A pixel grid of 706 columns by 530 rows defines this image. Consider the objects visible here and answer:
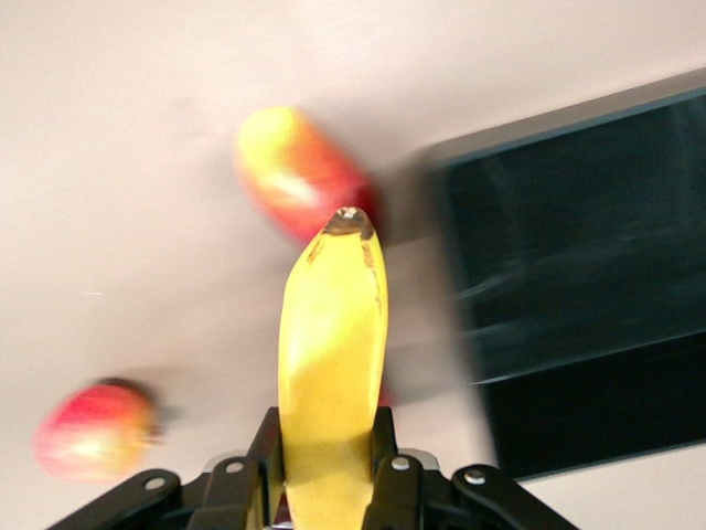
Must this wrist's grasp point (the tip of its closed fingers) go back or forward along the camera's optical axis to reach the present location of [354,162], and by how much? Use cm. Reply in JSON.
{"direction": "forward", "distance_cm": 14.6}

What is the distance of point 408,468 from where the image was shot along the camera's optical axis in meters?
0.12

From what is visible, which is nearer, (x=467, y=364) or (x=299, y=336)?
(x=299, y=336)

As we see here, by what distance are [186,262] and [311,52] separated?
7.18 inches

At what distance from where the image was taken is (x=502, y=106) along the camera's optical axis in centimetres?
29.7

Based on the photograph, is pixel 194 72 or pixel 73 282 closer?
pixel 194 72

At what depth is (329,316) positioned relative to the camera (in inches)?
5.26

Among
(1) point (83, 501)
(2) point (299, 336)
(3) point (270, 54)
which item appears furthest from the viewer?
(1) point (83, 501)

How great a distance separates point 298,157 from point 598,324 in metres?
0.29

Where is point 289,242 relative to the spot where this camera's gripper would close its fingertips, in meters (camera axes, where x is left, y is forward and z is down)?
(0.042, 0.170, -0.084)

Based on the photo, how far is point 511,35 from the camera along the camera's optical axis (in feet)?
0.92

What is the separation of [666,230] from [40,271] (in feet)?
1.64

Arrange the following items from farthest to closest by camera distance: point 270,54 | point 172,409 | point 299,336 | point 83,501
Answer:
point 83,501 → point 172,409 → point 270,54 → point 299,336

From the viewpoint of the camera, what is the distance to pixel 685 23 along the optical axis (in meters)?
0.28

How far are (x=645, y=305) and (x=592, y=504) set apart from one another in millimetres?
245

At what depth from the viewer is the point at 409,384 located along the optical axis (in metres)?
0.39

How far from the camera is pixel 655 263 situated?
347mm

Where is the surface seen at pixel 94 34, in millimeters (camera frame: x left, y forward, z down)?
(170, 275, -152)

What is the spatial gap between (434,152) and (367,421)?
220 millimetres

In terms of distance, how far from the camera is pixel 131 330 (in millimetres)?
362

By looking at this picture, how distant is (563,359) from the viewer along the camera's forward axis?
0.38 m

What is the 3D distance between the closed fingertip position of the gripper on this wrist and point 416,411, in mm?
260

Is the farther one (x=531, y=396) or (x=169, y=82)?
(x=531, y=396)

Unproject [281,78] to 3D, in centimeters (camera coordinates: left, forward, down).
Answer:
(5.0, 28.7, -12.9)

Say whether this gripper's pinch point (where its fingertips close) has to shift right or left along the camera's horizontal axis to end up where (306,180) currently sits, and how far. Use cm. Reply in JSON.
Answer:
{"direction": "left", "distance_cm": 2.1}

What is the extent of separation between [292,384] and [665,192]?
330mm

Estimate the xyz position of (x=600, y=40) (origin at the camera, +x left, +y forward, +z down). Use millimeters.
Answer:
(-162, 282, -152)
